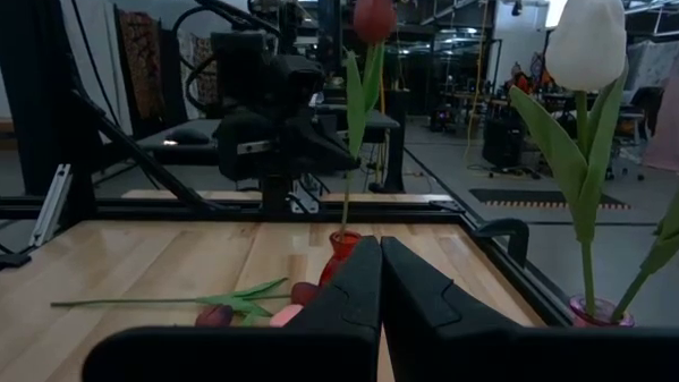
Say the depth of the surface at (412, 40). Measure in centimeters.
509.1 centimeters from the camera.

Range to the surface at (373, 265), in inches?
I'd estimate 3.3 inches.

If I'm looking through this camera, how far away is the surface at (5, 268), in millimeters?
Estimated at 515 millimeters.

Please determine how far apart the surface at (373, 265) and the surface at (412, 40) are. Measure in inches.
Approximately 217.6 inches.

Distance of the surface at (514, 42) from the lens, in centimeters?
Maybe 487.1 centimeters.

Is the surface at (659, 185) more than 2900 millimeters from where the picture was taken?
Yes.

